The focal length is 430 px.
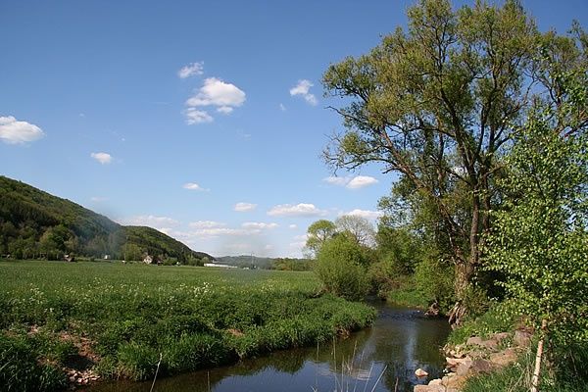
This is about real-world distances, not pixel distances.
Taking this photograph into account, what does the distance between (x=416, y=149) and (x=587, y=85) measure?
15741 mm

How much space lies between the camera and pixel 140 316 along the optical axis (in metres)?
16.2

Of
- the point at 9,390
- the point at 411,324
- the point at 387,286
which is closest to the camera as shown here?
the point at 9,390

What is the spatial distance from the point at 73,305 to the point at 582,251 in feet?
51.0

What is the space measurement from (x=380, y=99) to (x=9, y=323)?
17766 millimetres

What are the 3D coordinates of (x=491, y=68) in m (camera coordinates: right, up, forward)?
(9.17, 5.94, 20.08)

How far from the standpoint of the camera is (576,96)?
7633 mm

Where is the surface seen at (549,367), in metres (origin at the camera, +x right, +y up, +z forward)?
(4.96, -3.34, 8.40)

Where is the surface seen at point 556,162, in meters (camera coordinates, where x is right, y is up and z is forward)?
(4.60, 0.59, 7.59)

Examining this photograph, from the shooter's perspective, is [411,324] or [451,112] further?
[411,324]

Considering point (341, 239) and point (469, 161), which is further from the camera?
point (341, 239)

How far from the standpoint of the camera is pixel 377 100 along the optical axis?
853 inches

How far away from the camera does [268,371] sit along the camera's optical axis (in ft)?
51.8

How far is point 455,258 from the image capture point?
2408 cm

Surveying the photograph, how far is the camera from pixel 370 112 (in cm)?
2259

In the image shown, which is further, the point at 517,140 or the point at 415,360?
the point at 415,360

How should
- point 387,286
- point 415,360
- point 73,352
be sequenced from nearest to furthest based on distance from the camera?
point 73,352, point 415,360, point 387,286

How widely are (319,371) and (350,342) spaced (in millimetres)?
6204

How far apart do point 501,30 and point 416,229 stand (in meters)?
11.6

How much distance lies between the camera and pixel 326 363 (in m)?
17.4

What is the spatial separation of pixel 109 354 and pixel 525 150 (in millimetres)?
12943

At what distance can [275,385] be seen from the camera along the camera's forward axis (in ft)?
46.2

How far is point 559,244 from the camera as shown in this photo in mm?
7168
